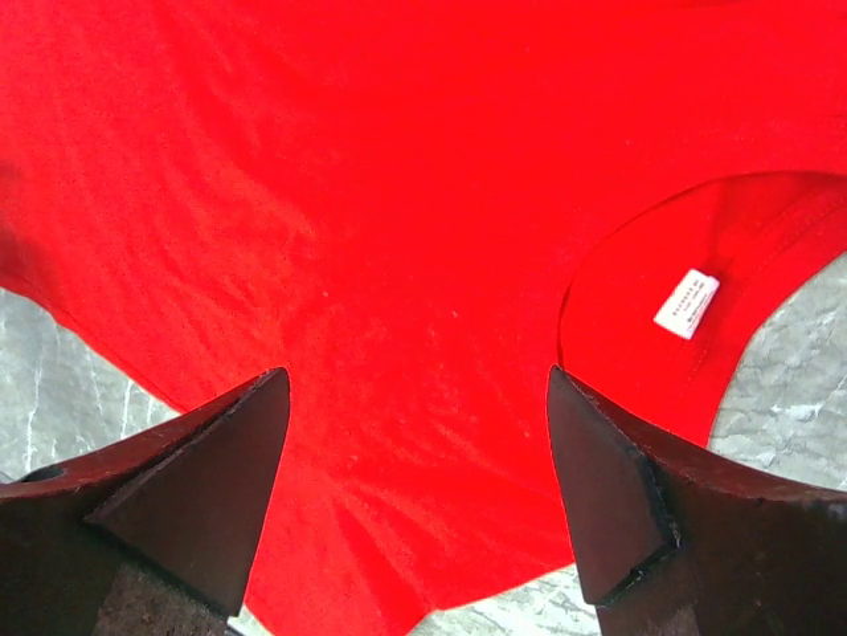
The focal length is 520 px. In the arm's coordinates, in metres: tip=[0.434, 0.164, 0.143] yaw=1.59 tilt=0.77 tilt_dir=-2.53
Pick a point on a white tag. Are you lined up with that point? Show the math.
White tag: at (680, 314)
Going straight down, the gripper lands at: (546, 295)
Error right in the image ≈ 0.062 m
Error up in the image ≈ 0.003 m
Image right, in the arm's axes = (cos(yaw), sin(yaw)) = (cos(1.59), sin(1.59)) = (-0.019, 1.000)
Image up, in the arm's axes = (-sin(yaw), cos(yaw)) = (-1.000, -0.019)
Move = error right × image right + error up × image up = 0.062 × (-0.019, 1.000) + 0.003 × (-1.000, -0.019) = (-0.004, 0.062) m
Target = tip + move = (0.434, 0.164) + (-0.004, 0.062) = (0.430, 0.226) m
Length of the move = √((-0.004)² + 0.062²) = 0.062 m
Lined up (within 0.02 m)? 0.062 ≥ 0.02, so no
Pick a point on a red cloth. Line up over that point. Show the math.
Red cloth: at (357, 195)
Going straight down, the gripper lands at: (546, 295)
Error right in the image ≈ -0.109 m
Error up in the image ≈ 0.047 m
Image right, in the arm's axes = (cos(yaw), sin(yaw)) = (cos(1.59), sin(1.59)) = (-0.019, 1.000)
Image up, in the arm's axes = (-sin(yaw), cos(yaw)) = (-1.000, -0.019)
Move = error right × image right + error up × image up = -0.109 × (-0.019, 1.000) + 0.047 × (-1.000, -0.019) = (-0.045, -0.110) m
Target = tip + move = (0.434, 0.164) + (-0.045, -0.110) = (0.389, 0.054) m
Length of the move = √((-0.045)² + (-0.110)²) = 0.119 m
Lined up before moving (within 0.02 m)? 0.119 ≥ 0.02, so no
